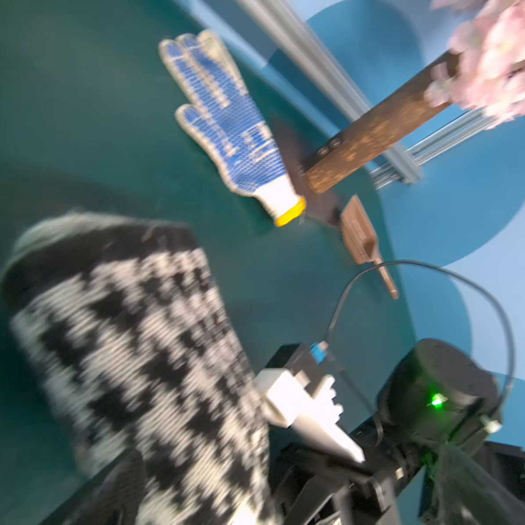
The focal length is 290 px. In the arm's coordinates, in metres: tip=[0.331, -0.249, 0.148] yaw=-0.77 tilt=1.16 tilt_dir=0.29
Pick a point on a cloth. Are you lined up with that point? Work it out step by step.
Cloth: pixel (124, 332)
Spot straight below the gripper: (122, 441)
Error right in the picture: about -0.043 m
Error up in the picture: about 0.035 m
Picture right, in the arm's axes = (cos(yaw), sin(yaw)) = (cos(-0.77), sin(-0.77)) = (0.718, -0.696)
Picture up, in the arm's axes = (-sin(yaw), cos(yaw)) = (0.696, 0.718)
Move = error right * picture right + error up * picture up = -0.043 * (0.718, -0.696) + 0.035 * (0.696, 0.718) = (-0.007, 0.055) m
New position = tip + move = (0.331, -0.249) + (-0.007, 0.055) = (0.324, -0.194) m
Length of the move = sqrt((-0.007)^2 + 0.055^2) = 0.055 m
Lined up (within 0.02 m)? 0.055 >= 0.02, so no
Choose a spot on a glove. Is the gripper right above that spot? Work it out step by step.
Glove: pixel (223, 121)
Spot straight below the gripper: (122, 441)
Error right in the picture: about 0.026 m
Error up in the picture: about 0.278 m
Picture right, in the arm's axes = (cos(yaw), sin(yaw)) = (cos(-0.77), sin(-0.77)) = (0.718, -0.696)
Picture up, in the arm's axes = (-sin(yaw), cos(yaw)) = (0.696, 0.718)
Move = error right * picture right + error up * picture up = 0.026 * (0.718, -0.696) + 0.278 * (0.696, 0.718) = (0.212, 0.182) m
New position = tip + move = (0.331, -0.249) + (0.212, 0.182) = (0.543, -0.067) m
Length of the move = sqrt(0.212^2 + 0.182^2) = 0.279 m
Lined up (within 0.02 m)? 0.279 >= 0.02, so no
